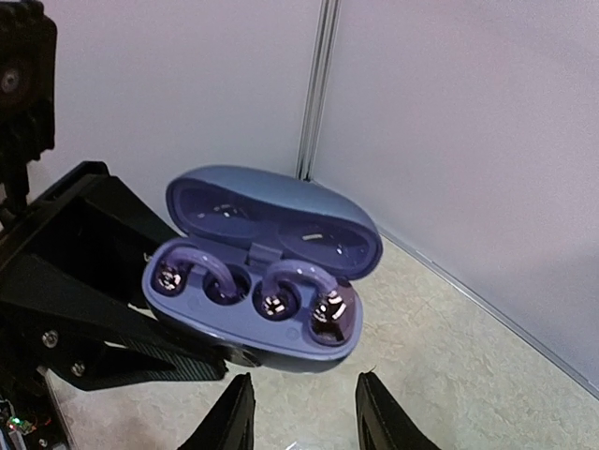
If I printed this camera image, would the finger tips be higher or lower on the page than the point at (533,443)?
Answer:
Higher.
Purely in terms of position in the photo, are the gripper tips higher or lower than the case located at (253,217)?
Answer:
Lower.
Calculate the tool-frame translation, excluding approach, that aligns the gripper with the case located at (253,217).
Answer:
1.4 centimeters to the left, 5.3 centimeters up.
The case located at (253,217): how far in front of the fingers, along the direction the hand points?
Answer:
1.4 centimeters.
